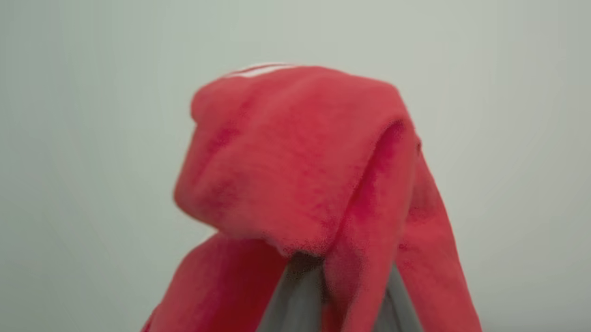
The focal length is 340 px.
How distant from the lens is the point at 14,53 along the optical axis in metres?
0.516

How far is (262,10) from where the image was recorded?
0.457m

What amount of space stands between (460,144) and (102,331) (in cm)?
65.5

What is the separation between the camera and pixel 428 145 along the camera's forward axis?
0.454 meters

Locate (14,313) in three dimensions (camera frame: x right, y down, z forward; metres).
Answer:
(-0.478, 0.252, 0.605)

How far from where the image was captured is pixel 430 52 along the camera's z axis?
432mm

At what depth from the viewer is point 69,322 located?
0.594 metres

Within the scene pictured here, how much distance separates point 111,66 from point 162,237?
255 millimetres

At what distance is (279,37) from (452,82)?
0.241m

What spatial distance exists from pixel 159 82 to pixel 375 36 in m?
0.302

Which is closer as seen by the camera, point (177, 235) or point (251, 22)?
point (251, 22)

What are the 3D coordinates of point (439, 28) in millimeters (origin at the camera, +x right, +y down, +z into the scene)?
(189, -183, 425)

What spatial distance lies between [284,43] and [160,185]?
0.275 m

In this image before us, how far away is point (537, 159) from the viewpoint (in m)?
0.433

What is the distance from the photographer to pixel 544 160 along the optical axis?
17.01 inches

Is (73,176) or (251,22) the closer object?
(251,22)

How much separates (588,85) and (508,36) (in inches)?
5.37

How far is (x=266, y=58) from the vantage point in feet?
1.534

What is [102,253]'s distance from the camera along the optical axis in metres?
0.559

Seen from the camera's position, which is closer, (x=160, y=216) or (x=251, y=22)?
(x=251, y=22)

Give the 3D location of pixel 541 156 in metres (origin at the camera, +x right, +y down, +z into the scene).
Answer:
(0.354, -0.015, 0.432)
